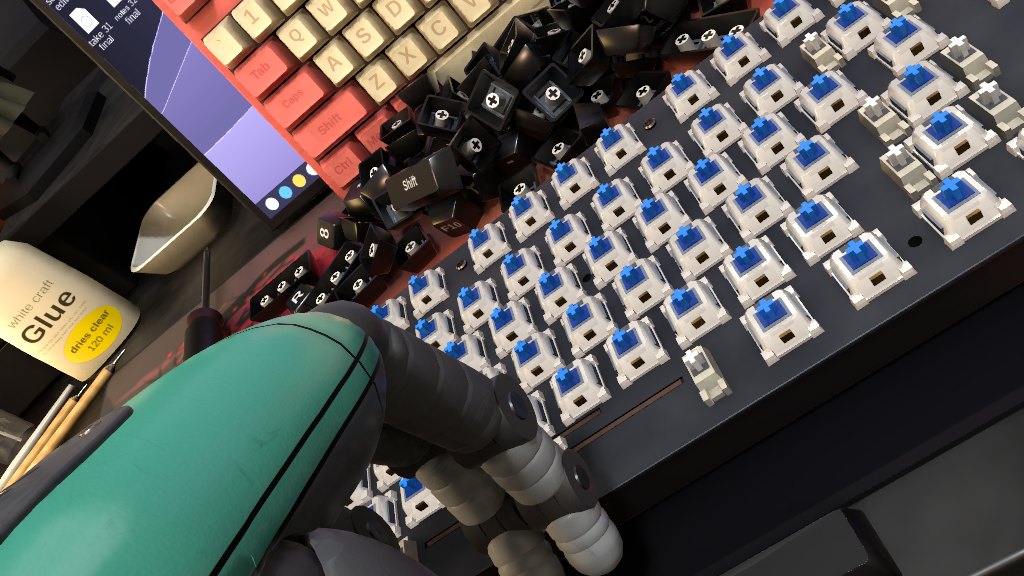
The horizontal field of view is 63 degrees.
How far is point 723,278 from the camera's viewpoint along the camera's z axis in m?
0.222

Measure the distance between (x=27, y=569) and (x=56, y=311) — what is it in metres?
0.477

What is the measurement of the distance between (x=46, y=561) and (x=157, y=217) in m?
0.537

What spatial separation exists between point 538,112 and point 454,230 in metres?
0.059

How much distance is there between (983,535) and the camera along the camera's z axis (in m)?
0.169

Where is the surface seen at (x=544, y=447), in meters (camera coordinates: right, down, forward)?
(0.007, 0.034, 0.180)

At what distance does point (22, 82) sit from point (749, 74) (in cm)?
76.5

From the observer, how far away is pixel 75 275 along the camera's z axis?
19.84 inches

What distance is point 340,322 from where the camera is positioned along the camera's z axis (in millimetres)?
135

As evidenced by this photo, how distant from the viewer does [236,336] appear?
128mm

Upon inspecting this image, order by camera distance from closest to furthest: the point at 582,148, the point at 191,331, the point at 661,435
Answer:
the point at 661,435 → the point at 582,148 → the point at 191,331

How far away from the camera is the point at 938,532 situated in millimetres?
175

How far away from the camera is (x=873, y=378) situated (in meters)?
0.199

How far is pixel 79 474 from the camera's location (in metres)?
0.093

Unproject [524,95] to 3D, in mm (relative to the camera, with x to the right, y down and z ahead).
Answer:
(5, -75, 324)

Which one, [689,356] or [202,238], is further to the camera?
[202,238]

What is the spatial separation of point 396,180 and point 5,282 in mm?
279

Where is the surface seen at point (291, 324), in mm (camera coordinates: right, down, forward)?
(-34, 6, 129)

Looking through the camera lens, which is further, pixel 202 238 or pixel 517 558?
pixel 202 238

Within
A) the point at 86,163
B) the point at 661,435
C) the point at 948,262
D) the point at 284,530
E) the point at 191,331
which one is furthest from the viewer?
the point at 86,163

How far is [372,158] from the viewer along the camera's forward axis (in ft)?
1.258

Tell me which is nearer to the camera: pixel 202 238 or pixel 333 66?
pixel 333 66

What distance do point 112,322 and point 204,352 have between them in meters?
0.438
